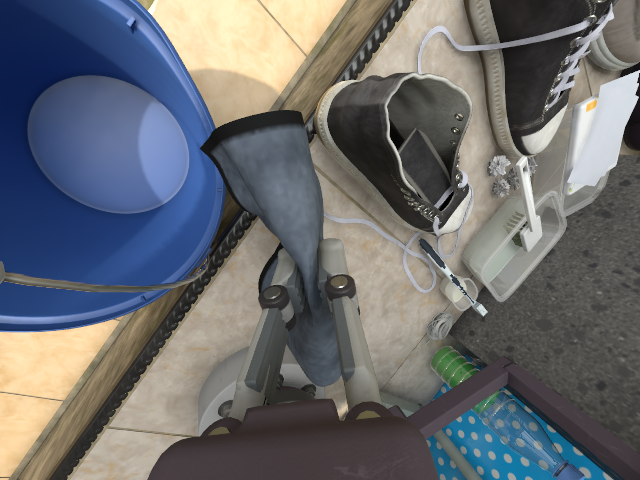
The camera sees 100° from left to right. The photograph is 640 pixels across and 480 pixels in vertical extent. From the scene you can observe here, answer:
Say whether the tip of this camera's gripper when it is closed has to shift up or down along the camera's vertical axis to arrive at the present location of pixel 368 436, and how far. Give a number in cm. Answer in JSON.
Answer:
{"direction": "down", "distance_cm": 2.0}

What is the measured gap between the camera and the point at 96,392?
0.420 metres

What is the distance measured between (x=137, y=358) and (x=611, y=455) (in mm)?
533

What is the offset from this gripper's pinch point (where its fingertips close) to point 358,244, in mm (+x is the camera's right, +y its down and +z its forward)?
(58, -9, 247)

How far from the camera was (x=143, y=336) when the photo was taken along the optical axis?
0.381 m

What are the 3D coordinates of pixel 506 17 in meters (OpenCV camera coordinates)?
(0.202, -0.241, 0.290)

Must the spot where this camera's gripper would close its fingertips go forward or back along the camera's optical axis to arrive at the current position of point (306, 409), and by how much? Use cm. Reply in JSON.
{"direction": "back", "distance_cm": 7.1}

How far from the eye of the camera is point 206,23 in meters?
0.409

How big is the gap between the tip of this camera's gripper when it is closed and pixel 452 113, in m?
0.200

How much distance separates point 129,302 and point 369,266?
11.62 inches

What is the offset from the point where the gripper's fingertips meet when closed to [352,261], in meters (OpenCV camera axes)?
(0.050, 0.015, 0.253)

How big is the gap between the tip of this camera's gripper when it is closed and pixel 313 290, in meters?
0.014

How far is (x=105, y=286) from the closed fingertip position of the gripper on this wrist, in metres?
0.117

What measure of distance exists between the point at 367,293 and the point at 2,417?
0.706 metres

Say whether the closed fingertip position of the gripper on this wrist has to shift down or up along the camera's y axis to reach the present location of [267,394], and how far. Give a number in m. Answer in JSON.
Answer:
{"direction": "down", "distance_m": 0.030}

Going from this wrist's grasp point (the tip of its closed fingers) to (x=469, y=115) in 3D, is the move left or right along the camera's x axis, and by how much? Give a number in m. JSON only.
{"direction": "right", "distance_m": 0.128}

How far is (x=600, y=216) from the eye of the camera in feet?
1.494

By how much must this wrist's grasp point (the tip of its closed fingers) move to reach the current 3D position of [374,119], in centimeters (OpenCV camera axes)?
(4.5, -10.6, 7.4)

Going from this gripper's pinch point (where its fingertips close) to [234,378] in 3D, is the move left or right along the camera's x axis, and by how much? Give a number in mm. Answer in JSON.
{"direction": "left", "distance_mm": 99}

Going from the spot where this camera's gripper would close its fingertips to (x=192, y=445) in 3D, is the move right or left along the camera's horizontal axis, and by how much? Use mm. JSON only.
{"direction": "left", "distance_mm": 21}
